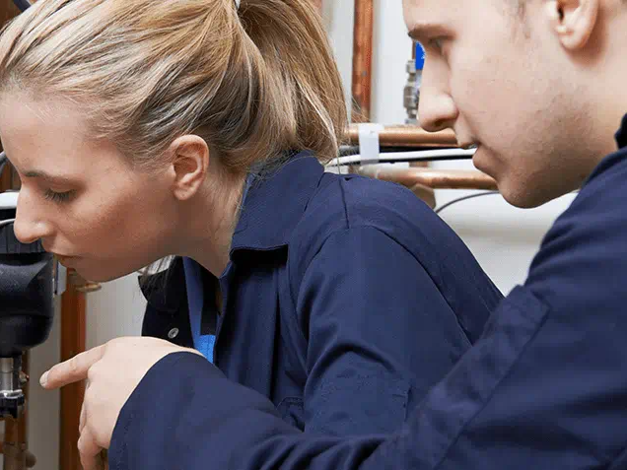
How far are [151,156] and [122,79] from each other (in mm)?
79

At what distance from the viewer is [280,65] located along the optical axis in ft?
3.68

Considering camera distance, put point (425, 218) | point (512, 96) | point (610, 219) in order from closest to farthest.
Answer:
1. point (610, 219)
2. point (512, 96)
3. point (425, 218)

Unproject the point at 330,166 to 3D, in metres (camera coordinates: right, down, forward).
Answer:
(0.02, -0.08, 1.28)

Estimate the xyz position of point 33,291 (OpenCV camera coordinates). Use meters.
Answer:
(-0.37, 0.07, 1.37)

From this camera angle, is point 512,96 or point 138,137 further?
point 138,137

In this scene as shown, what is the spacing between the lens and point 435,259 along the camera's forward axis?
2.93 ft

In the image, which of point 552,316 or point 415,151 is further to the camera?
point 415,151

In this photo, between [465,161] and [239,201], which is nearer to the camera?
[239,201]

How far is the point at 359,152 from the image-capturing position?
175 centimetres

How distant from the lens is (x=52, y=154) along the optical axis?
0.99m

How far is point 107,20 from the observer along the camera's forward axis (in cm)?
100

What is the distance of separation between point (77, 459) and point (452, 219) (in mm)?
913

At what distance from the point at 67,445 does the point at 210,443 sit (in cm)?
148

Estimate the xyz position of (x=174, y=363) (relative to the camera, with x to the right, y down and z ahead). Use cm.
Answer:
(-8, 8, 63)

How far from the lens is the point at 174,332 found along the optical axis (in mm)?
1137

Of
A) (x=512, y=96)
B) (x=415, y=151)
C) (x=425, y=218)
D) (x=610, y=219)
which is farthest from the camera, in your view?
(x=415, y=151)

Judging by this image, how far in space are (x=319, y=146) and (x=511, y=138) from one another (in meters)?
0.53

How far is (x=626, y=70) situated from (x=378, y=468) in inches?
10.3

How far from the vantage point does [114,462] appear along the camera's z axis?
629mm

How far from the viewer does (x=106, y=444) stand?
0.66 meters

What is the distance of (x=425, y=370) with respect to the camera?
2.67 ft

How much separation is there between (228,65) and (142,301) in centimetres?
113
